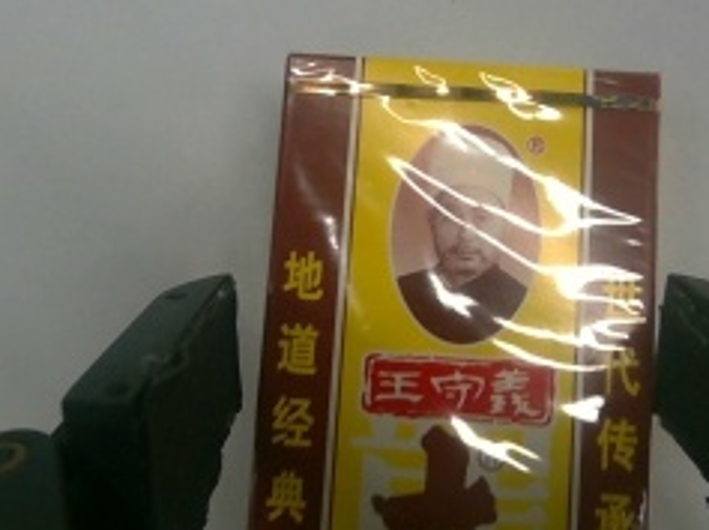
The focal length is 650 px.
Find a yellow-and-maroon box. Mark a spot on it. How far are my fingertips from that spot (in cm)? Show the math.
Where the fingertips would meet: pixel (442, 318), depth ≈ 11.2 cm
Yellow-and-maroon box: pixel (456, 408), depth ≈ 9.7 cm
Forward = object depth − fingertip depth = 9.7 − 11.2 = -1.5 cm
Right of the fingertips ≈ 0.1 cm
Down from the fingertips ≈ 1.2 cm
Total distance = √(forward² + right² + down²) = √((-1.5)² + 0.1² + 1.2²) = 1.9 cm
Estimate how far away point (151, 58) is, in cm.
12.8
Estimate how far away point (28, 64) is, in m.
0.129
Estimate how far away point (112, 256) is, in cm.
12.6
